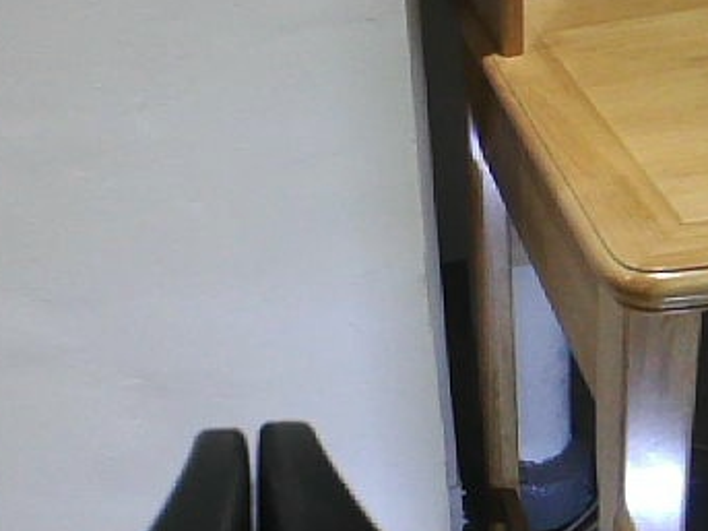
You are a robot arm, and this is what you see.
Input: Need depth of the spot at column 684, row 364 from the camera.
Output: Approximately 56.2 cm
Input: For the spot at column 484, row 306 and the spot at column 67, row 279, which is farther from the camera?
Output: The spot at column 484, row 306
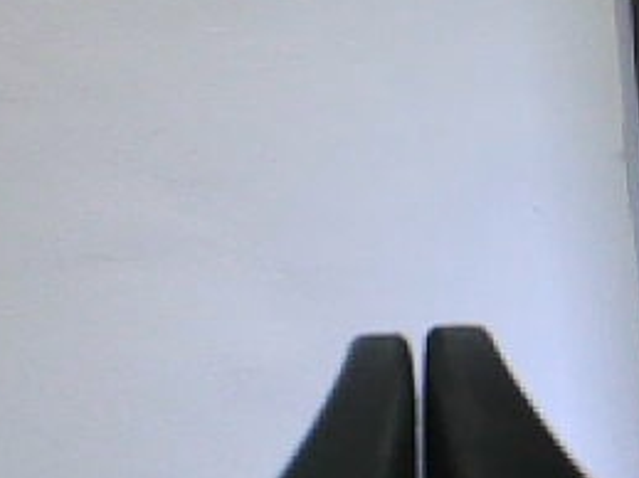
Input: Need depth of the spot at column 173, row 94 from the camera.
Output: Approximately 82.3 cm
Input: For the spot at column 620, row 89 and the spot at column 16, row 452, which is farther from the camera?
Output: The spot at column 16, row 452
